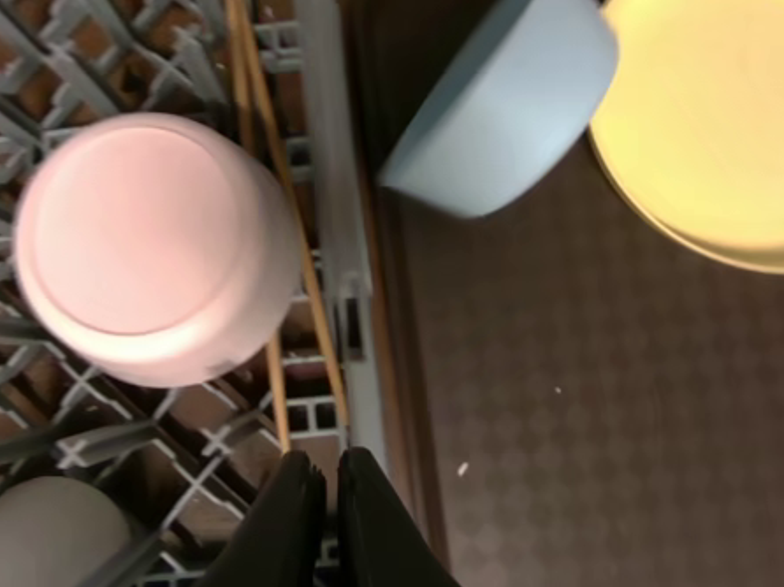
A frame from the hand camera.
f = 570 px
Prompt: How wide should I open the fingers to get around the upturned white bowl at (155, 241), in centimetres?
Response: 10.8 centimetres

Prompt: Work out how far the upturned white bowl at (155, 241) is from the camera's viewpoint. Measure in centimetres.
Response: 20.5 centimetres

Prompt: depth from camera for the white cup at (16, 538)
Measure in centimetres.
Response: 22.0 centimetres

